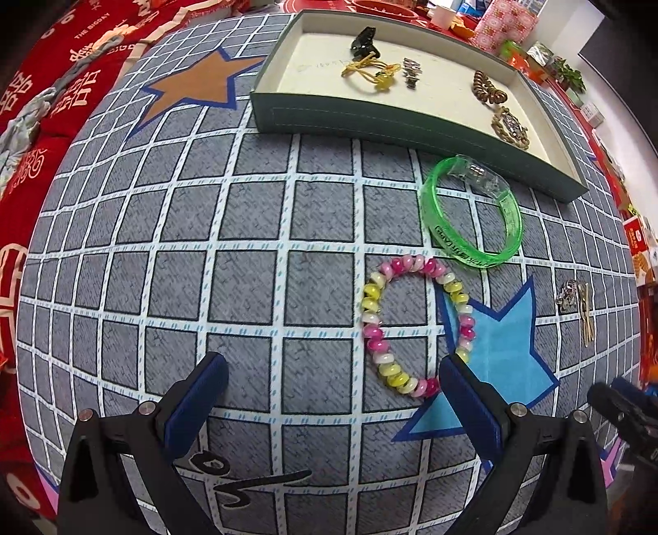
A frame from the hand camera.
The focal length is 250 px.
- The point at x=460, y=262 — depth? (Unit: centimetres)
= 13.2
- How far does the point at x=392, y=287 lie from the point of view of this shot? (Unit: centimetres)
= 12.6
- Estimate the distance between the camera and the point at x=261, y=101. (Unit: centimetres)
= 11.4
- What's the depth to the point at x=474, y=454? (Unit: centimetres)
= 10.7
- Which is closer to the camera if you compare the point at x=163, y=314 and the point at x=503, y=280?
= point at x=163, y=314
